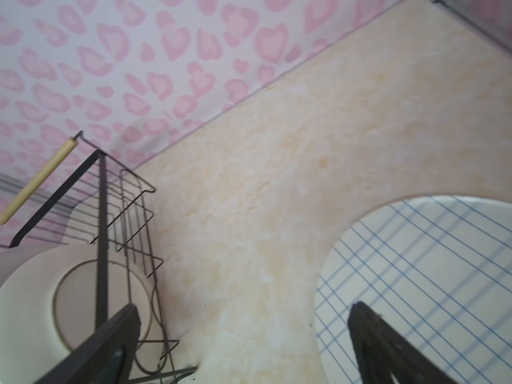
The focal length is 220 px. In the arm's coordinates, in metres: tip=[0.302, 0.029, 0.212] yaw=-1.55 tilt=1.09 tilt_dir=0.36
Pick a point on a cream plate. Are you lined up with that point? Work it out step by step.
Cream plate: at (445, 261)
Spot straight below the gripper: (335, 320)
Gap right in the picture: about 0.116 m
Gap up in the picture: about 0.048 m
Picture right, in the arm's axes = (cos(yaw), sin(yaw)) = (cos(-1.55), sin(-1.55)) = (0.021, -1.000)
Picture up, in the arm's axes = (-sin(yaw), cos(yaw)) = (1.000, 0.021)
Move = gap right * picture right + gap up * picture up = 0.116 * (0.021, -1.000) + 0.048 * (1.000, 0.021) = (0.050, -0.115) m
Goal = tip + move = (0.302, 0.029) + (0.050, -0.115) = (0.352, -0.086) m
Length of the move = sqrt(0.050^2 + (-0.115)^2) = 0.125 m
Lined up (within 0.02 m)? 0.125 >= 0.02, so no
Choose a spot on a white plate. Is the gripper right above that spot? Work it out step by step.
White plate: at (25, 346)
Spot straight below the gripper: (335, 320)
Gap right in the picture: about -0.253 m
Gap up in the picture: about -0.018 m
Picture right, in the arm's axes = (cos(yaw), sin(yaw)) = (cos(-1.55), sin(-1.55)) = (0.021, -1.000)
Picture up, in the arm's axes = (-sin(yaw), cos(yaw)) = (1.000, 0.021)
Move = gap right * picture right + gap up * picture up = -0.253 * (0.021, -1.000) + (-0.018) * (1.000, 0.021) = (-0.023, 0.253) m
Goal = tip + move = (0.302, 0.029) + (-0.023, 0.253) = (0.279, 0.282) m
Length of the move = sqrt((-0.023)^2 + 0.253^2) = 0.254 m
Lined up (within 0.02 m)? 0.254 >= 0.02, so no
